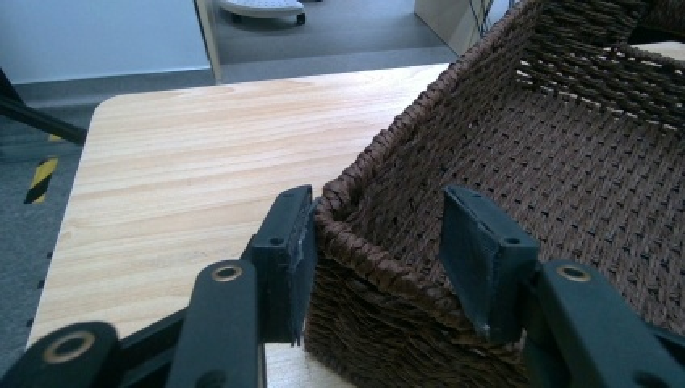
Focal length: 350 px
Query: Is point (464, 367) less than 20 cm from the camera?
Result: Yes.
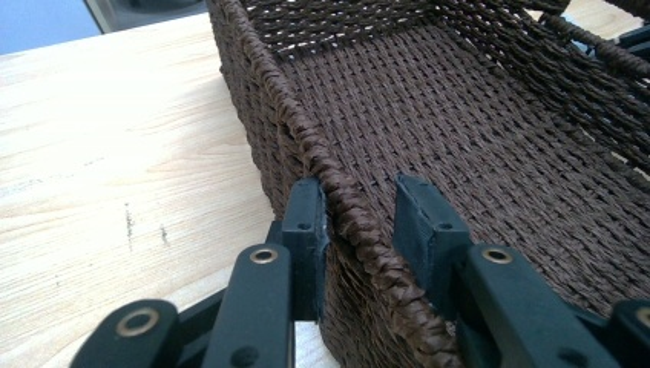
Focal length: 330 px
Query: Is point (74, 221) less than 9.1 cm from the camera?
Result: No.
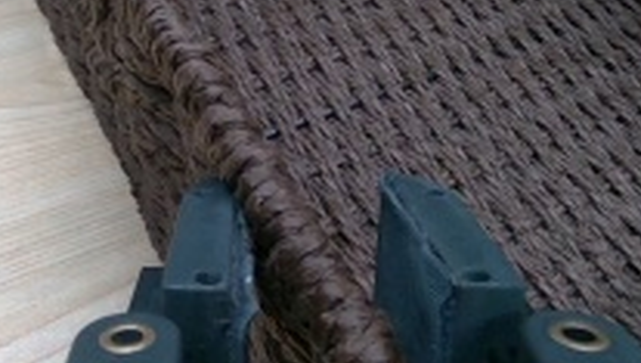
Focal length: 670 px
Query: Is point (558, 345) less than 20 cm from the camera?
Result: Yes.
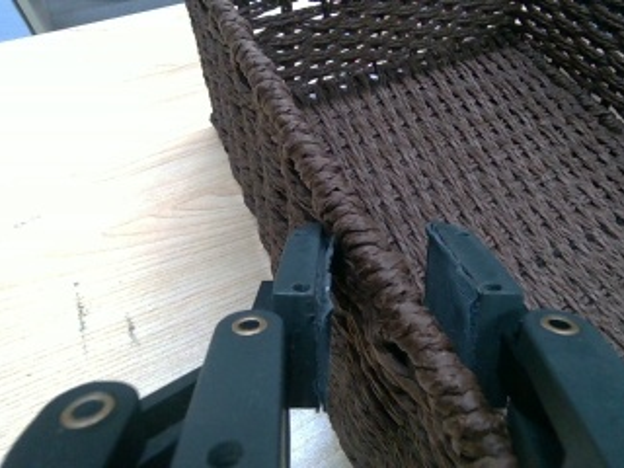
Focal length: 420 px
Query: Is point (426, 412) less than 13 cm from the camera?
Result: Yes.
